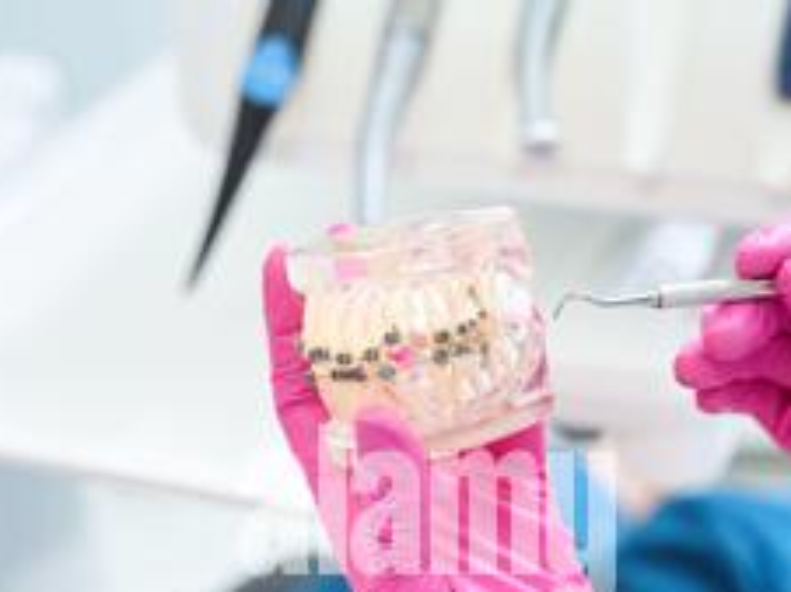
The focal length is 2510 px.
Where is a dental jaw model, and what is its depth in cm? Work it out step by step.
Pixel: (425, 327)
Opposite edges: (292, 271), (547, 383)
Apparent size = sqrt((547 - 292)^2 + (383 - 271)^2) = 279 px
Actual size ≈ 8.5 cm
Depth = focal length * actual size / apparent size = 2510 * 8.5 / 279 = 76.5 cm
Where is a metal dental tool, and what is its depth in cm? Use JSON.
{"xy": [771, 288], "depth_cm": 76.1}
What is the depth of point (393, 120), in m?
0.923
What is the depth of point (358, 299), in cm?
76.2
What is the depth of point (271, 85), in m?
0.917
